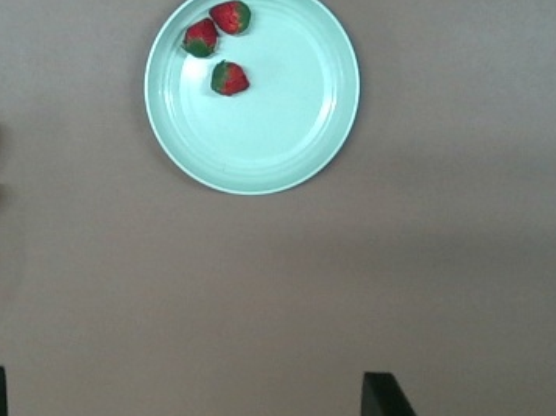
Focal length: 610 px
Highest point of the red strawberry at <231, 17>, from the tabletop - 31 millimetres
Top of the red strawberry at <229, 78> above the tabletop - 24 millimetres
